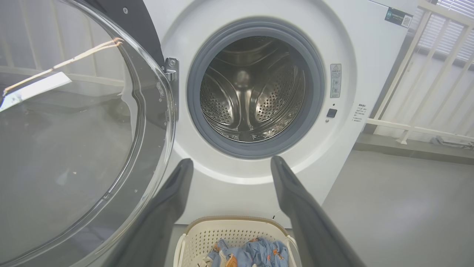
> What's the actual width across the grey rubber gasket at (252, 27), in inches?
About 12.8 inches.
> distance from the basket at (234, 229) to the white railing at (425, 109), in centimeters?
Estimated: 185.5 centimeters.
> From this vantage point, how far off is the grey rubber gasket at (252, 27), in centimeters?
Around 37.3 centimeters.
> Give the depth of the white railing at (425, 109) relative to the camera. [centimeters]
Approximately 143.2 centimeters.
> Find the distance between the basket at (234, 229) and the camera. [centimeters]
Depth: 54.2 centimeters.
